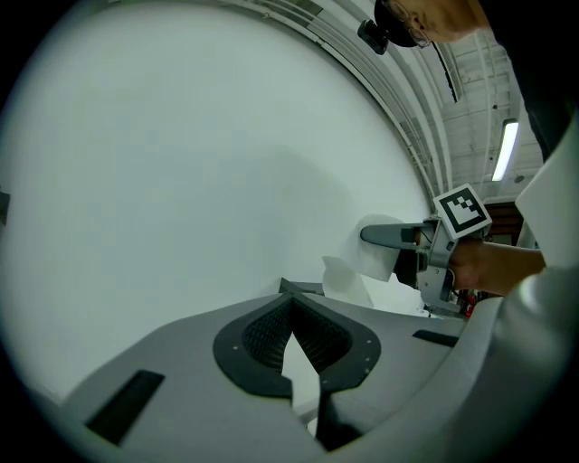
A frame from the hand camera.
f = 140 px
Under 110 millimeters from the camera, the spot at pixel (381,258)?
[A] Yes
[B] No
[B]
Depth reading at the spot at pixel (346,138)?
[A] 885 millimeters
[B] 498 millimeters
[B]
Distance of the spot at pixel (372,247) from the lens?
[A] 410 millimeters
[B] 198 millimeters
[B]
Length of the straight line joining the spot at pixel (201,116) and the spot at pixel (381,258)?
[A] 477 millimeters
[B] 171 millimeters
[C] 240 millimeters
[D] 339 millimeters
[A]
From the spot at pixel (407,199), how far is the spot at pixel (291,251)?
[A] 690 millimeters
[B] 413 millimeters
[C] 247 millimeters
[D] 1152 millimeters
[D]
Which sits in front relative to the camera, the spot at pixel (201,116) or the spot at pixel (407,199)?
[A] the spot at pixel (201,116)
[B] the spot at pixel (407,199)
[A]
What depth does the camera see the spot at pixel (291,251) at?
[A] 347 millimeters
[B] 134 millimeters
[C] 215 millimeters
[A]
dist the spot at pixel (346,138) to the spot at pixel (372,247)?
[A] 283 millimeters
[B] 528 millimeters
[B]
